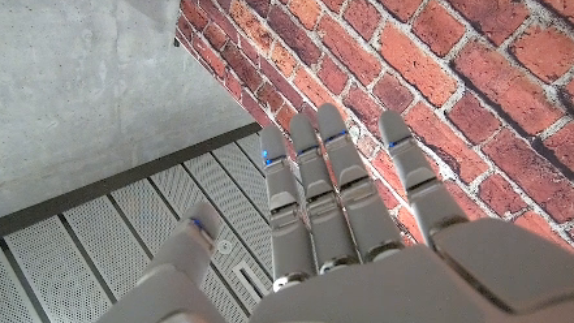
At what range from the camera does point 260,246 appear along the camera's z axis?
152.4 centimetres

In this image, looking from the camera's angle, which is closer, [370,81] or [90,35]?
[370,81]

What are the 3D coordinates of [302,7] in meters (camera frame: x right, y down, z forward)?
(0.039, -0.334, 0.730)

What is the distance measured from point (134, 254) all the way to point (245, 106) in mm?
850

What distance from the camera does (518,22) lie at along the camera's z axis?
18.68 inches

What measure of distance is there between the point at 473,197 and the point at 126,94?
1256 millimetres

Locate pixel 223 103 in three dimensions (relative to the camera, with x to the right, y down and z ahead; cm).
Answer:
(-36.4, -29.8, 171.8)

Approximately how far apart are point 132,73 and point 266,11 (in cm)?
66.2

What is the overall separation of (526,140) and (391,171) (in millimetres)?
267

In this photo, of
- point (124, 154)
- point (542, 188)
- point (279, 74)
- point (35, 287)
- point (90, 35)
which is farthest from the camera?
point (124, 154)

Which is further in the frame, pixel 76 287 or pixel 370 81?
pixel 76 287

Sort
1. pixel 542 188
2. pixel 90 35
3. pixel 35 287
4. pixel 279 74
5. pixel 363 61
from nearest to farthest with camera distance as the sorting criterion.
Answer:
pixel 542 188
pixel 363 61
pixel 279 74
pixel 90 35
pixel 35 287

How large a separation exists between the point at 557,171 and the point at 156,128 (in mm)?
1493

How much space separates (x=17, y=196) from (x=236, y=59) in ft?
3.401

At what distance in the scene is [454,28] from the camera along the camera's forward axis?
0.533m

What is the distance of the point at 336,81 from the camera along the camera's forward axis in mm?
732

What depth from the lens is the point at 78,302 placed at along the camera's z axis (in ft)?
3.731

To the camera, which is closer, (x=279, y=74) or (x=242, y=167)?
(x=279, y=74)

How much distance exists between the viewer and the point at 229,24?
0.924m

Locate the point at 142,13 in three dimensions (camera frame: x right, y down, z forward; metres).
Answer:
(-0.493, -0.459, 1.060)

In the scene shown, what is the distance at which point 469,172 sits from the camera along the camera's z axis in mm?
587

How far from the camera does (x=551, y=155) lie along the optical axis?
0.491 m

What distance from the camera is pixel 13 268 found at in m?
1.130
